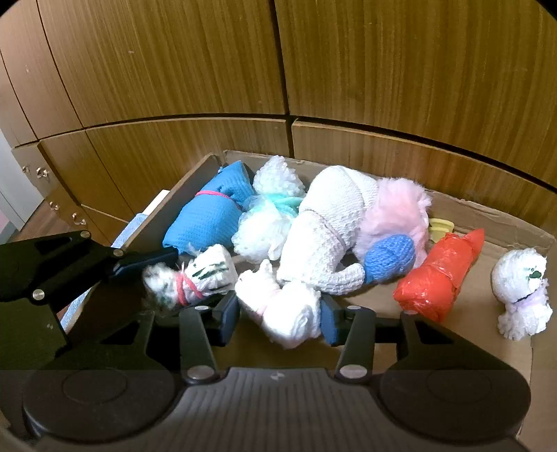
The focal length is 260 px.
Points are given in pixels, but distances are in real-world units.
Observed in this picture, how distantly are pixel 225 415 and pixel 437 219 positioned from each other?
0.624ft

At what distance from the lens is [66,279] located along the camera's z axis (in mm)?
103

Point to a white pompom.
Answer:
(519, 285)

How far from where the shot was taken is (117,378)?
0.147ft

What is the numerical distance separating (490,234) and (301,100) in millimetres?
184

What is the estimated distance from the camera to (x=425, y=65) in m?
0.11

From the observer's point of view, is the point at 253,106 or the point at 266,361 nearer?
the point at 266,361

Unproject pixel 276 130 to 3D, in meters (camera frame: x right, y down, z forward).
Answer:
(-0.001, -0.083, 0.193)

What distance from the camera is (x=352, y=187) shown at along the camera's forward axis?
162 mm

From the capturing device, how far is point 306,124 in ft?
0.59

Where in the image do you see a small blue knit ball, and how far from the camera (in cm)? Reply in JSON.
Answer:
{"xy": [390, 257], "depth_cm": 14.5}

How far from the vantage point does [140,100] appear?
0.21 metres

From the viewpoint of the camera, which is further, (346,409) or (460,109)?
(460,109)

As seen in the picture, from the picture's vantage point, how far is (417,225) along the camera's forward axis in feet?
0.50

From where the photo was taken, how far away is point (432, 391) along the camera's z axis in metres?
0.04

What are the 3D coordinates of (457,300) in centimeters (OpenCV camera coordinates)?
(12.2, 4.5, 14.1)

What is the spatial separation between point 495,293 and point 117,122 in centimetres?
42.2

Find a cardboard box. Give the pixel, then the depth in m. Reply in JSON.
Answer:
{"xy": [487, 216], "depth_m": 0.149}

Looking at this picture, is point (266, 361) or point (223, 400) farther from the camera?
point (266, 361)

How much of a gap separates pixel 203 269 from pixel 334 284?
8.2cm
